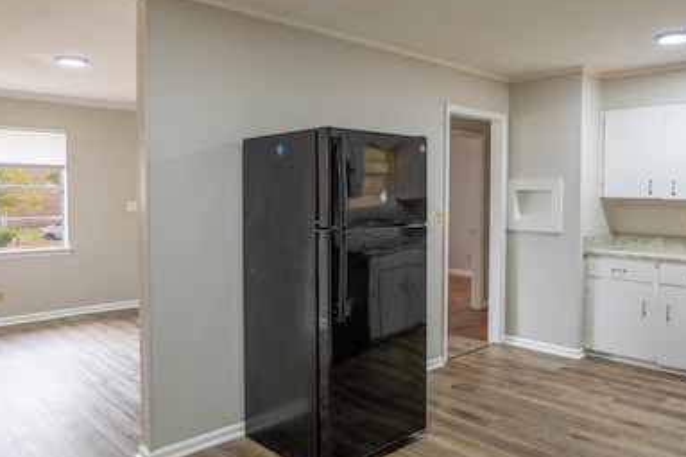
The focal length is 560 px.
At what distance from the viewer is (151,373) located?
2.95 meters

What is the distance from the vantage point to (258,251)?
3132mm

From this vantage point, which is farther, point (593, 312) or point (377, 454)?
point (593, 312)

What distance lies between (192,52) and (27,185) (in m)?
4.17

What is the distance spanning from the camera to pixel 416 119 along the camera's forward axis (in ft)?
13.5

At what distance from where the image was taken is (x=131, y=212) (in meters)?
6.90

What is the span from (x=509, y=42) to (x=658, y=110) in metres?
1.56

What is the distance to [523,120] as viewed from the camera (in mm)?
4788

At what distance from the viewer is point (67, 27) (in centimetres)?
363

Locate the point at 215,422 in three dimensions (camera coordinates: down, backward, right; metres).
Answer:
(1.07, -3.20, -0.69)

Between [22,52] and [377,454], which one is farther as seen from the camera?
[22,52]

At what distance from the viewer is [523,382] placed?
3983mm

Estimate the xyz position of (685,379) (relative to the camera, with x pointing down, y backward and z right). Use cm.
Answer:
(112, -395, 255)

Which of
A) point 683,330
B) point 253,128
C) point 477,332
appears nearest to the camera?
point 253,128

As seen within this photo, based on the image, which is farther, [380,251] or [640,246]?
[640,246]

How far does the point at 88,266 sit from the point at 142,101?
14.2ft

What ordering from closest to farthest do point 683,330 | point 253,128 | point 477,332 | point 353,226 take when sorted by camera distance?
point 353,226
point 253,128
point 683,330
point 477,332

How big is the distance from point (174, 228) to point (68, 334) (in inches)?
136

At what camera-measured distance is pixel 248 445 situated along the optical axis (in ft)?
10.5

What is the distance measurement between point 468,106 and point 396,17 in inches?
58.2

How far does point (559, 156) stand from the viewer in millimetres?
4536

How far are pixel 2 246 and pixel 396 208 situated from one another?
198 inches

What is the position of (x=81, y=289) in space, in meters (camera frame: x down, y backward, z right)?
(0.68, -6.61, -2.92)
